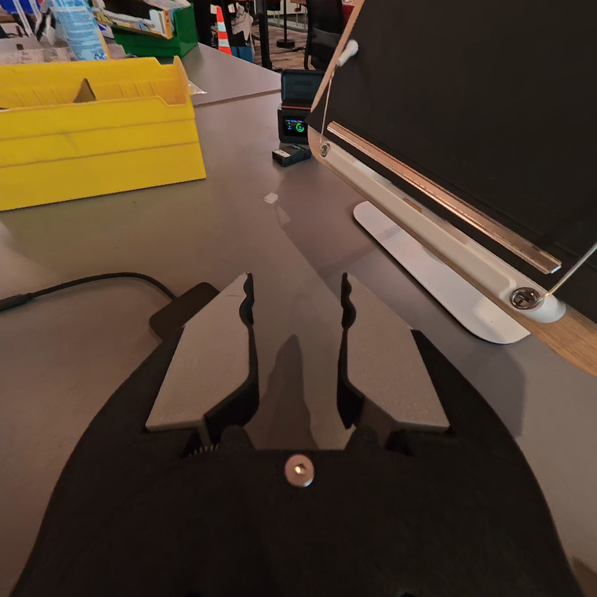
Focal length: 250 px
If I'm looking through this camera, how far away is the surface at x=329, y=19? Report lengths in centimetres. The depth is 186.8 cm.
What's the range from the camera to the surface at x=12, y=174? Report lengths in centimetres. The camera is 28.5 cm from the surface at x=12, y=174.
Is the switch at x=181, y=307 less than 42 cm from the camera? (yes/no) Yes.
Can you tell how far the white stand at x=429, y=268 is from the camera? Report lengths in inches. Approximately 10.3 in.
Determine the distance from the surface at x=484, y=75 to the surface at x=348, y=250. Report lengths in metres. They're about 0.164 m apart.
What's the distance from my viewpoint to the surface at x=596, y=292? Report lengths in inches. It's about 4.7 in away.
